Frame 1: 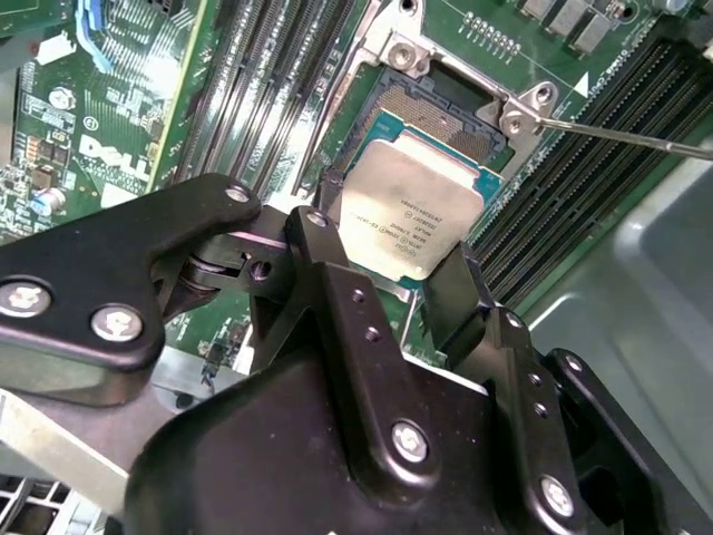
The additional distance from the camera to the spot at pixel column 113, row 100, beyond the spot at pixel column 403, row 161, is 0.8 inches.
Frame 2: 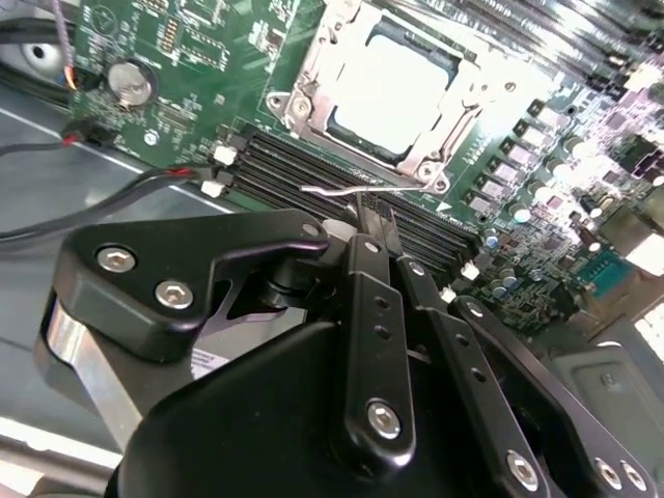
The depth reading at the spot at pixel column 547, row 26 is 6.7 inches.
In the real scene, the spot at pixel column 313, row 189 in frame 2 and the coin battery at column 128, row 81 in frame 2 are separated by 4.1 inches, point to point.
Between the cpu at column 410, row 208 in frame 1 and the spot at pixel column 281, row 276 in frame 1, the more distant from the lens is the cpu at column 410, row 208 in frame 1.
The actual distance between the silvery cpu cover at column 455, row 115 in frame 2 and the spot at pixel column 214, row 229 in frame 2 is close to 5.5 inches.
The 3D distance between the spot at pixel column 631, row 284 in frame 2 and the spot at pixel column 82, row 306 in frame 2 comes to 9.9 inches.
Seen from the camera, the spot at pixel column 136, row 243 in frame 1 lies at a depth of 3.0 inches.
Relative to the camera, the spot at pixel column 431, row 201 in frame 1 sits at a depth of 5.6 inches.
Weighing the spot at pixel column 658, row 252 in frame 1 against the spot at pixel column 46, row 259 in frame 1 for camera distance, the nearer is the spot at pixel column 46, row 259 in frame 1.
